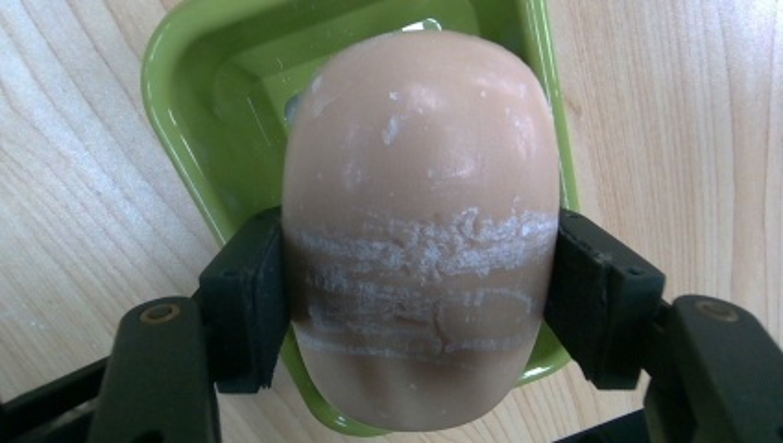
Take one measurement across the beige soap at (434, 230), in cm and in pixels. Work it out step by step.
Actual span ≈ 5.5 cm
Opposite edges: (285, 230), (554, 230)
Span in the image = 554 - 285 = 269 px
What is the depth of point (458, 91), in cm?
7.0
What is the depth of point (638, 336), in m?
0.072
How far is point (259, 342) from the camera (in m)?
0.071
